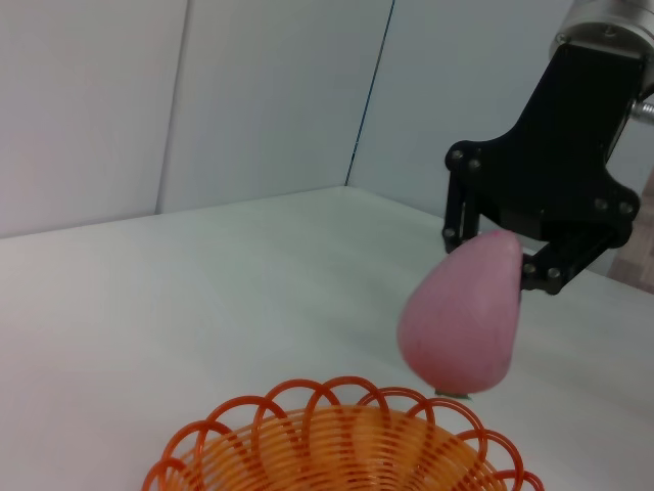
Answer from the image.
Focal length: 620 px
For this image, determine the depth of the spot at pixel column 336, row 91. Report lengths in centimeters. 76cm
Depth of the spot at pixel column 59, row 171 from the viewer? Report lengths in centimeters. 48cm
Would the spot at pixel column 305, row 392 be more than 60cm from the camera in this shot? nope
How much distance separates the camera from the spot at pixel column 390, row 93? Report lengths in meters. 0.83m
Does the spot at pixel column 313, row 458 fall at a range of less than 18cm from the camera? nope
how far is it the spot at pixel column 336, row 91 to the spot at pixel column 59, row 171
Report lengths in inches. 15in
